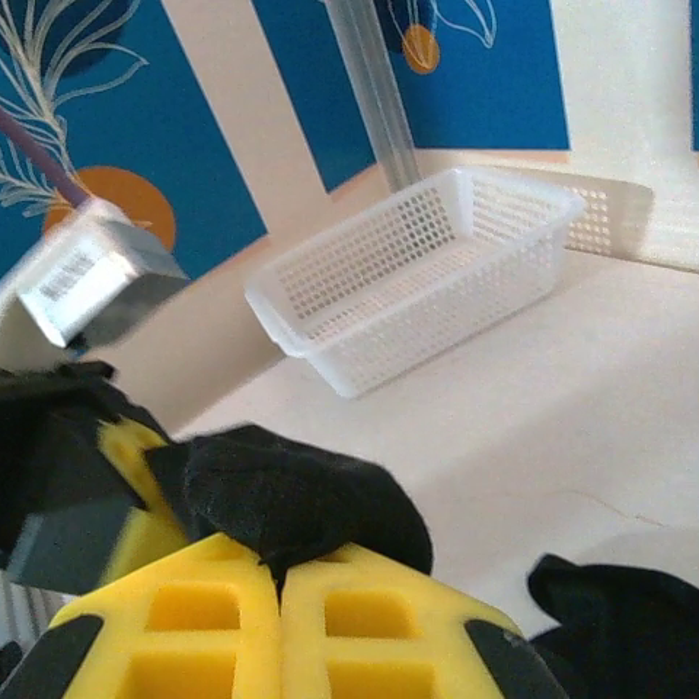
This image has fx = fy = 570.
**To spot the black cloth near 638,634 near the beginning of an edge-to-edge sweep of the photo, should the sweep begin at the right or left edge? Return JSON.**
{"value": "right"}

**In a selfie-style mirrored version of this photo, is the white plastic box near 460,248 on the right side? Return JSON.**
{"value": "no"}

